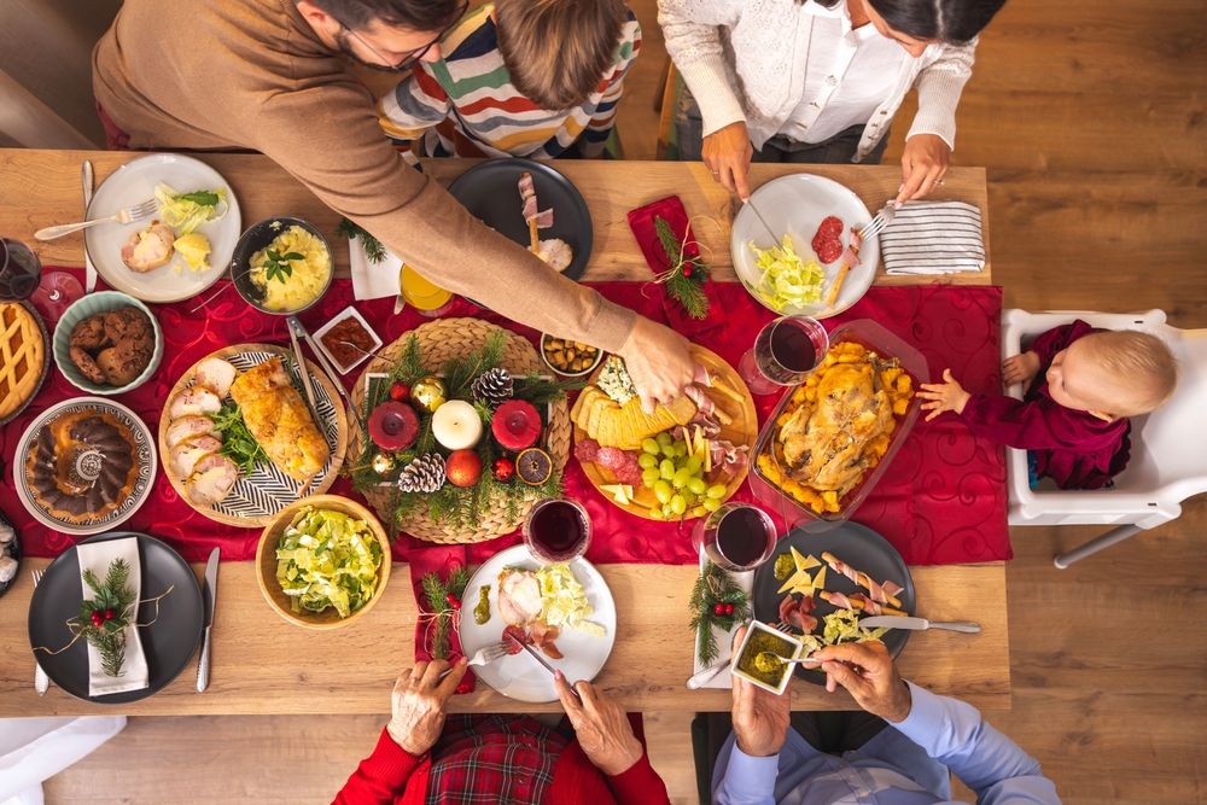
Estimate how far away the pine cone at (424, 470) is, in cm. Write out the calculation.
Edges: (399, 476), (445, 476)
Physical span parallel to the image plane: about 9.7 cm
Apparent span = 445 - 399 = 46 px
Focal length: about 690 px
Depth = focal length * physical span / apparent span = 690 * 9.7 / 46 = 145.5 cm
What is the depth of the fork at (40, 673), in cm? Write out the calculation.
Edges: (38, 569), (42, 695)
Physical span parallel to the image plane: about 27.0 cm
Apparent span = sqrt((42 - 38)^2 + (695 - 569)^2) = 126 px
Depth = focal length * physical span / apparent span = 690 * 27.0 / 126 = 147.9 cm
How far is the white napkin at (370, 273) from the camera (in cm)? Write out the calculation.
Edges: (355, 236), (355, 300)
Physical span parallel to the image plane: about 14.9 cm
Apparent span = 300 - 236 = 64 px
Depth = focal length * physical span / apparent span = 690 * 14.9 / 64 = 160.6 cm
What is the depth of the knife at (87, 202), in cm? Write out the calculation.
Edges: (87, 160), (91, 292)
Physical span parallel to the image plane: about 30.5 cm
Apparent span = sqrt((91 - 87)^2 + (292 - 160)^2) = 132 px
Depth = focal length * physical span / apparent span = 690 * 30.5 / 132 = 159.4 cm
